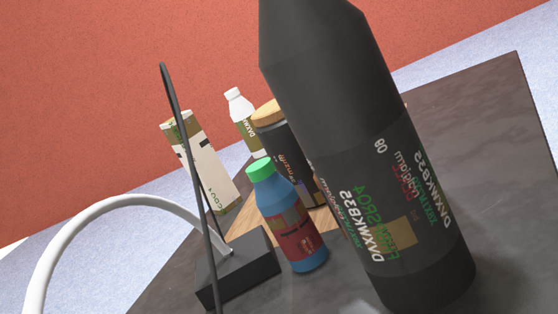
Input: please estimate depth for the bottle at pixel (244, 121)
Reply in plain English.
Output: Depth: 102.5 centimetres.
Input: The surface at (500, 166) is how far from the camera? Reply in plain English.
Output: Around 55.8 centimetres.
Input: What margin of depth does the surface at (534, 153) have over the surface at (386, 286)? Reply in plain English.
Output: The surface at (534, 153) is 13.2 centimetres farther back.
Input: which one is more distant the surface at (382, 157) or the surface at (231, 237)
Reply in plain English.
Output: I think the surface at (231, 237).
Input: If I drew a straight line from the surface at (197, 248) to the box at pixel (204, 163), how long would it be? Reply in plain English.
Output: roughly 13.9 centimetres
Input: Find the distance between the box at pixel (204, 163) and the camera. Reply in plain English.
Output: Its depth is about 82.7 centimetres.
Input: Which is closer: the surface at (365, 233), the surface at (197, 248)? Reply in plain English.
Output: the surface at (365, 233)
